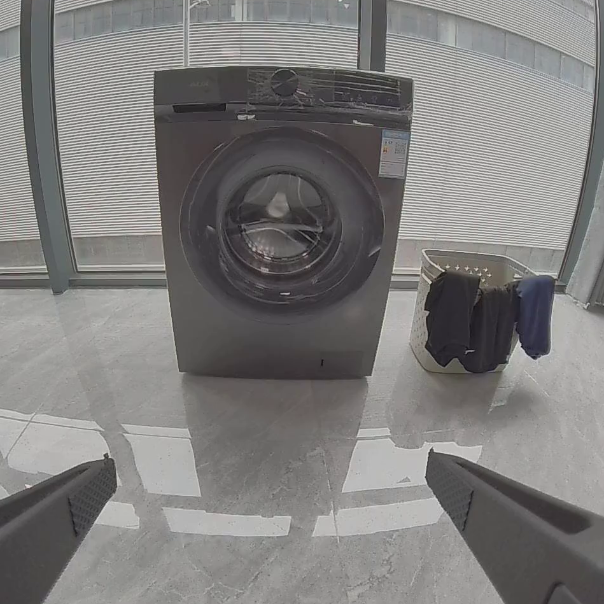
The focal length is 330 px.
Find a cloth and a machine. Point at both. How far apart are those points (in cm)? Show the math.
Cloth: at (533, 291), depth ≈ 80.5 cm
Machine: at (283, 169), depth ≈ 71.6 cm
Difference across the image ≈ 79.5 cm
Depth difference = 80.5 − 71.6 = 8.9 cm
Straight-line distance = √(difference across the image² + depth difference²) = √(79.5² + 8.9²) = 80.0 cm
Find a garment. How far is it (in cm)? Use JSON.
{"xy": [495, 312], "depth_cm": 83.5}
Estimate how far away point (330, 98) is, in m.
0.638
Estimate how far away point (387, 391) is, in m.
0.932
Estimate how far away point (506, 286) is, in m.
0.845
